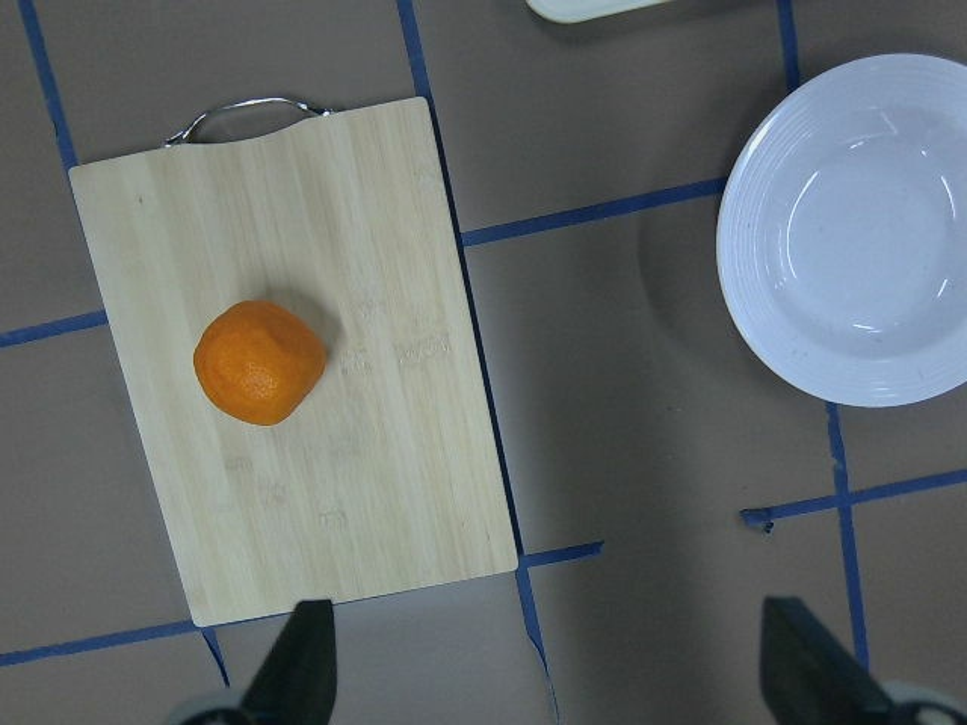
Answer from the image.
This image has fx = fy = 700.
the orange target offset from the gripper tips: 15.1 centimetres to the left; 3.1 centimetres up; 26.6 centimetres forward.
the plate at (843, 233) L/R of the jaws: Right.
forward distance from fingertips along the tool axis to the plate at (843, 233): 33.0 centimetres.
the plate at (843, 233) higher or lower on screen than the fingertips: Higher.
